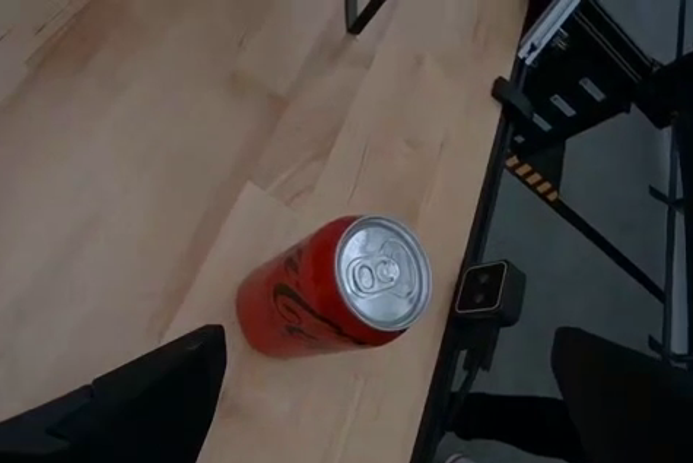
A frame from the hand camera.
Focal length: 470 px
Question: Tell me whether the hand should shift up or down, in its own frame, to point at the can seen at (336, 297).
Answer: Down.

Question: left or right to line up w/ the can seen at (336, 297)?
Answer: Left.

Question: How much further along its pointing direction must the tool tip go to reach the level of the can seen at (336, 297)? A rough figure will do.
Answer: 9cm.

